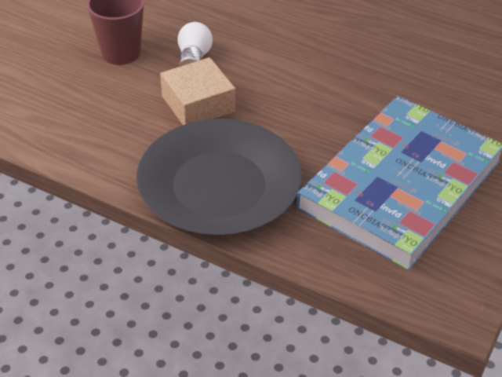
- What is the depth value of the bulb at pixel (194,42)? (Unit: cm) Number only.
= 111.7
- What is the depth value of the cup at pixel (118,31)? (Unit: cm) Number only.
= 109.5
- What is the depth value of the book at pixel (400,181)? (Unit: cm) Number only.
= 96.8
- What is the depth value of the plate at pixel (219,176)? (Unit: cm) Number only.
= 99.8
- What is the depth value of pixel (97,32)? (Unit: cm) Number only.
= 111.0
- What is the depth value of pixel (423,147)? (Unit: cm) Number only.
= 100.5
